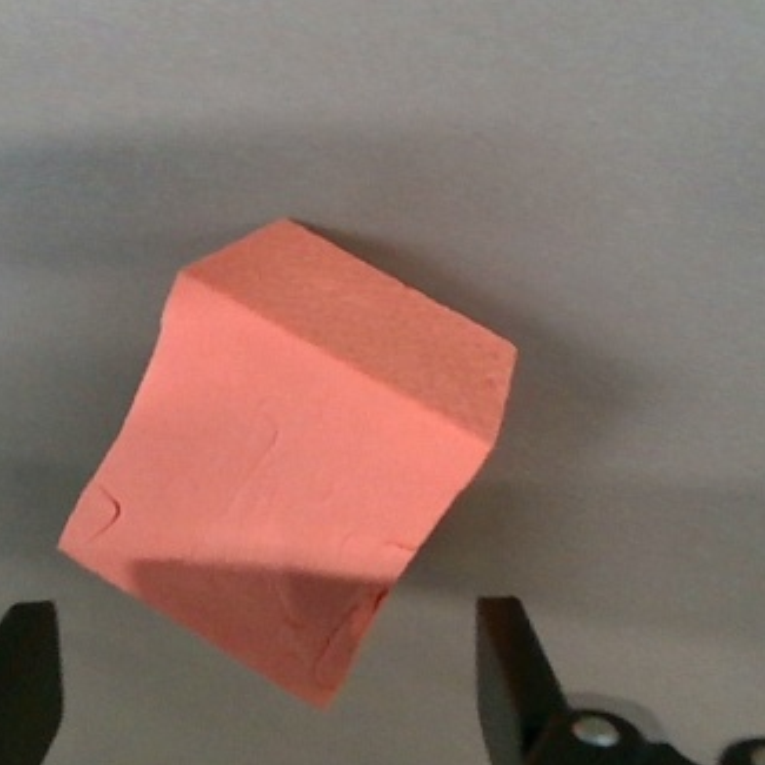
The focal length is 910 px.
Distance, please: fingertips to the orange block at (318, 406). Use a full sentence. The distance separating the orange block at (318, 406) from the fingertips is 46 mm.
